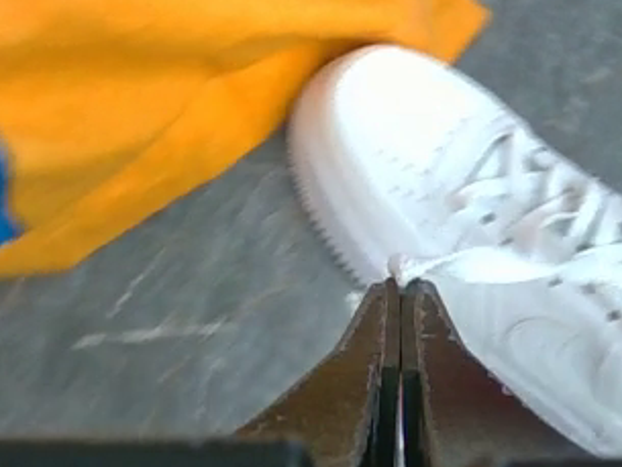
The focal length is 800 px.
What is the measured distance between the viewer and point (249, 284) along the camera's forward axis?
0.380 metres

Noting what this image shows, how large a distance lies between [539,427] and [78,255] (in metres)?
0.301

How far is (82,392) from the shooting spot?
0.358 meters

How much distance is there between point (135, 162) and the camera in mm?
340

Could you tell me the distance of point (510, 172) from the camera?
334 mm

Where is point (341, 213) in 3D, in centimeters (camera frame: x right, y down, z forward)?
(1.5, -0.9, 36.7)

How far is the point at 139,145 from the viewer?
1.066ft

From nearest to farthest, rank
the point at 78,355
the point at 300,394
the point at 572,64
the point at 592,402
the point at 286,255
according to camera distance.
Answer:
1. the point at 300,394
2. the point at 592,402
3. the point at 78,355
4. the point at 286,255
5. the point at 572,64

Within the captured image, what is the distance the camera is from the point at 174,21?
29.1 cm

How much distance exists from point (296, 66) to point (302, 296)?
0.108 meters

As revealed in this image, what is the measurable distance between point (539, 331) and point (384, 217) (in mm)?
83

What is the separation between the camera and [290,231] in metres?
0.388

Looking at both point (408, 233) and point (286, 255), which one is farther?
point (286, 255)

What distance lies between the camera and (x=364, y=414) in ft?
0.286

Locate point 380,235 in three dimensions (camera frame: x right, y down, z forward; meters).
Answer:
(0.031, 0.001, 0.358)

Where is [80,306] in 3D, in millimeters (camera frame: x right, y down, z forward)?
(-99, 32, 364)

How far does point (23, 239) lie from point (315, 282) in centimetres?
13.1

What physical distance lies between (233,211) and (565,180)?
154mm

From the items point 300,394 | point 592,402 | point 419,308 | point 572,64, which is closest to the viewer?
point 300,394

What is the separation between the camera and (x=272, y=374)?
0.375 m

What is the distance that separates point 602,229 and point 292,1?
0.157m

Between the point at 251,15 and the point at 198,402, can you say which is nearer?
the point at 251,15

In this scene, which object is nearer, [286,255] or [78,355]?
[78,355]
